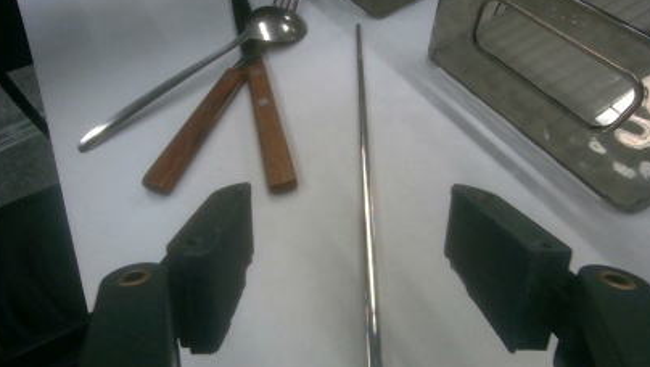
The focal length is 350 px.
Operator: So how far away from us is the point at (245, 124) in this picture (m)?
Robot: About 0.219m.
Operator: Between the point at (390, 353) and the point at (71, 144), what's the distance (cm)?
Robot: roughly 22.6cm
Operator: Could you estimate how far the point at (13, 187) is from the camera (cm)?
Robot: Depth: 100.8cm.
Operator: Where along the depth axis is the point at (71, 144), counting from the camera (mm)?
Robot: I'd estimate 220mm.
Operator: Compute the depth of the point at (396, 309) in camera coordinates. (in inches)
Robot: That's 6.2in.
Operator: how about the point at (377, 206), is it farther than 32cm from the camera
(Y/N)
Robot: N.
